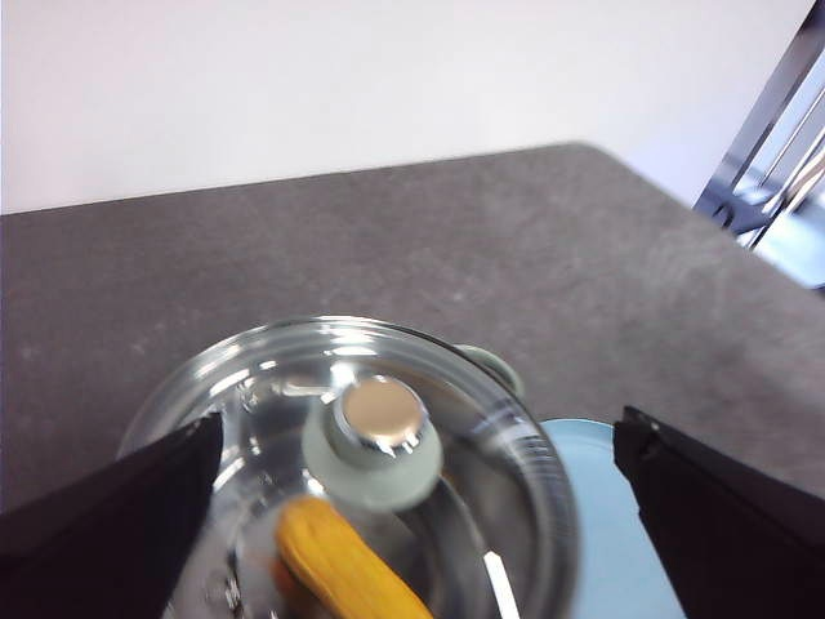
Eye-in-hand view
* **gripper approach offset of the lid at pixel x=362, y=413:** 13.4 cm.
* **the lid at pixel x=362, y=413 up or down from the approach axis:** Down.
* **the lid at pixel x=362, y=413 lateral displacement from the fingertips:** Left: 2.9 cm.
